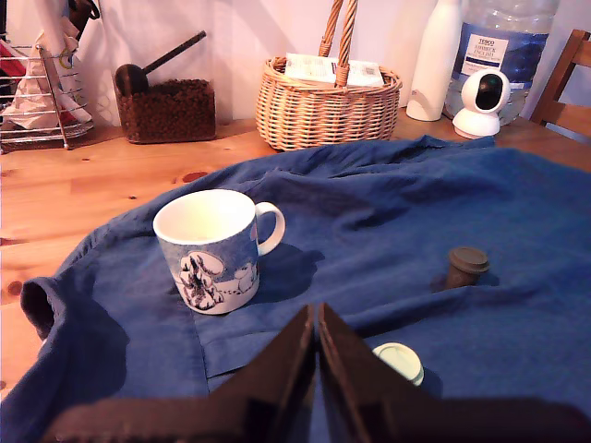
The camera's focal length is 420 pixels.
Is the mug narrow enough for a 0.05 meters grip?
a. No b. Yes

a.

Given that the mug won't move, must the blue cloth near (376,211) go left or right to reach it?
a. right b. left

b.

